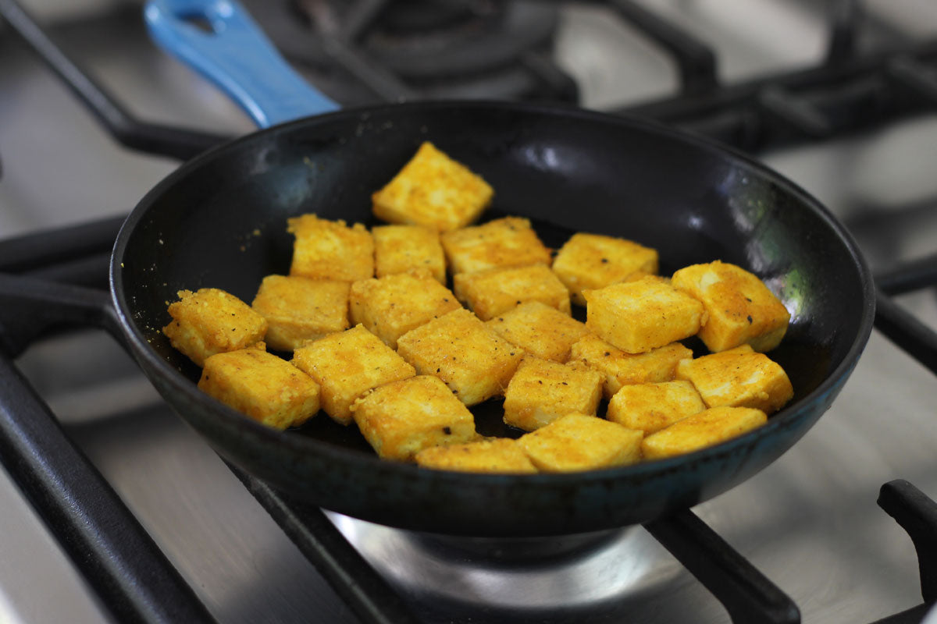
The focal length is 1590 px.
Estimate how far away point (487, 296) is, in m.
0.579
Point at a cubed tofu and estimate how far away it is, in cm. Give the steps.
Position in the image: (462, 355)
Opposite edges: (404, 334), (512, 374)
Apparent size = sqrt((512 - 404)**2 + (374 - 334)**2) = 115 px
Physical size ~ 4.0 cm
Distance from the camera = focal length * physical size / apparent size = 1590 * 4.0 / 115 = 55.3 cm
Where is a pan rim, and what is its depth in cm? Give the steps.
Position in the image: (458, 476)
Opposite edges: (115, 303), (868, 313)
Apparent size = sqrt((868 - 115)**2 + (313 - 303)**2) = 753 px
Physical size ~ 22.1 cm
Distance from the camera = focal length * physical size / apparent size = 1590 * 22.1 / 753 = 46.7 cm
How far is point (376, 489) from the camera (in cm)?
43.8
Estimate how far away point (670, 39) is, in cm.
73.8
